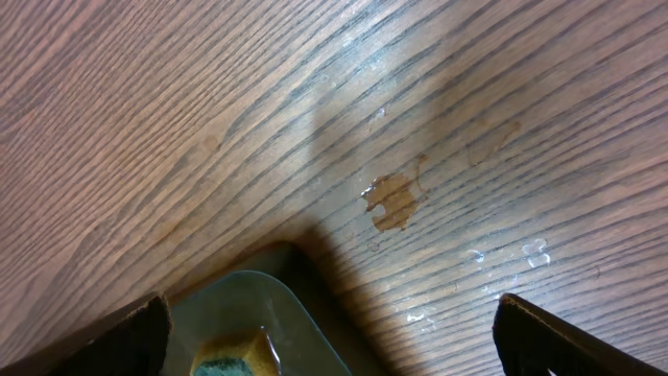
<question>How far does the camera sit from the surface at (657, 260)?</question>
<answer>About 6.4 in.</answer>
<question>How far is the surface at (122, 166) from me, looking through this camera?</question>
<answer>The camera is 8.4 in from the surface at (122, 166).</answer>
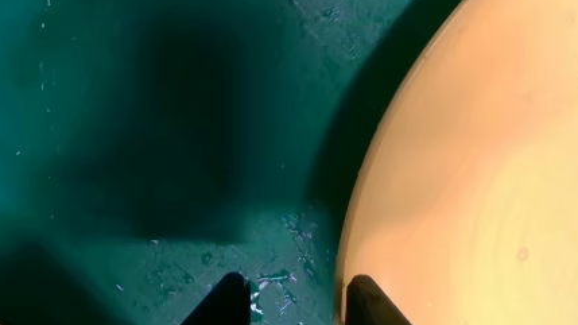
<question>How far does the camera sit from the surface at (543, 116)?</question>
<answer>About 4.2 in.</answer>
<question>How far is the surface at (146, 174) from me, looking through this camera?</question>
<answer>The camera is 4.0 in from the surface at (146, 174).</answer>
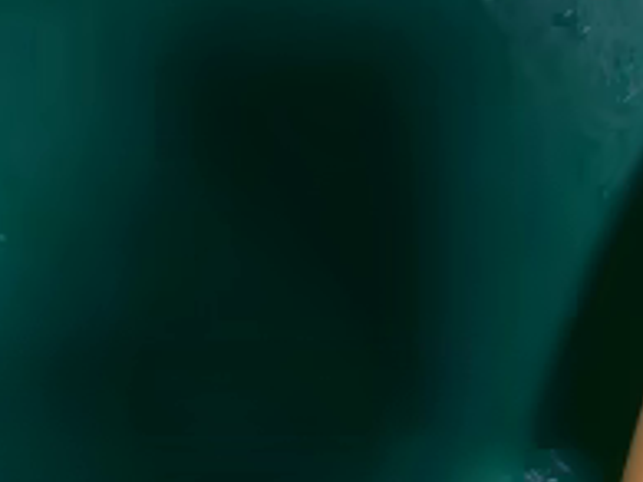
<question>How far does the camera sit from the surface at (591, 338)?</question>
<answer>About 4.1 in.</answer>
<question>How far is the surface at (21, 166) from me, looking through this camera?</question>
<answer>The camera is 4.1 in from the surface at (21, 166).</answer>
